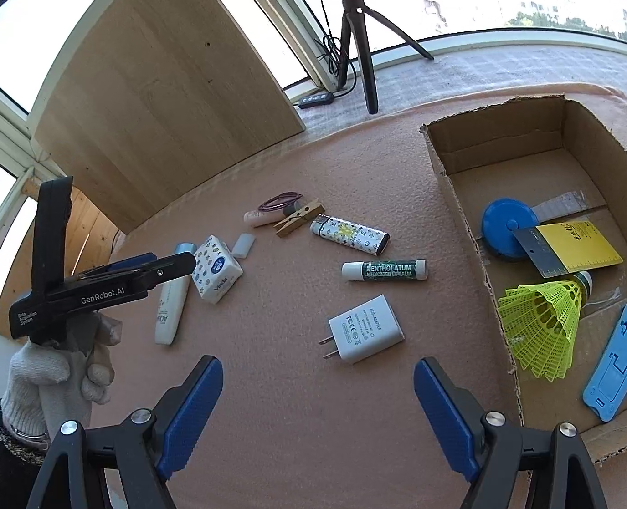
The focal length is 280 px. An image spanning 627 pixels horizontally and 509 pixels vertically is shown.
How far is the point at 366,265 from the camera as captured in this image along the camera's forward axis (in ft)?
0.742

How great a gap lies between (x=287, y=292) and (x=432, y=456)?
0.195 m

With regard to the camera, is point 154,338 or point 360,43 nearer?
point 360,43

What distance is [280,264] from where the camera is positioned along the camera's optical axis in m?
0.293

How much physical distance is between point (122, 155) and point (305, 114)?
377 mm

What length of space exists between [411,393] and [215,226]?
34.2cm

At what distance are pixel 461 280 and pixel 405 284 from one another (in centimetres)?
4.6

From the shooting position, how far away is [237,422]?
0.224 metres

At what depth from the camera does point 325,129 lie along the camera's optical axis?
1.284 ft

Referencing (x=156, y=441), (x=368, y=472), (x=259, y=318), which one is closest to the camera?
(x=156, y=441)

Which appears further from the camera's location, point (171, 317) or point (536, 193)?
point (171, 317)

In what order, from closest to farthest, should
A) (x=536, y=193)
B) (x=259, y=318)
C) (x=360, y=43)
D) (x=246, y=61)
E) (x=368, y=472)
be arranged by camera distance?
(x=368, y=472), (x=536, y=193), (x=259, y=318), (x=360, y=43), (x=246, y=61)

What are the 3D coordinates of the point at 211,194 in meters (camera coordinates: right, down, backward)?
(-0.178, -0.108, -0.461)

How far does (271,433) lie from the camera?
204 millimetres

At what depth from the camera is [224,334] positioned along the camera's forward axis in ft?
0.937

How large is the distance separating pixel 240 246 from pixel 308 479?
10.11 inches

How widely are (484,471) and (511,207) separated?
0.194m

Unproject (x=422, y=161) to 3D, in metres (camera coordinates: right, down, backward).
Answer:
(0.114, -0.100, -0.270)

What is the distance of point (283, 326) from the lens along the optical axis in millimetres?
254

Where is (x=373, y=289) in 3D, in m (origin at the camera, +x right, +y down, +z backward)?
(0.050, 0.029, -0.228)

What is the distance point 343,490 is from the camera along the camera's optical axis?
0.501 ft

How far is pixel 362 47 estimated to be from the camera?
1.005 ft

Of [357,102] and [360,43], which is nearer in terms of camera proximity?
[360,43]
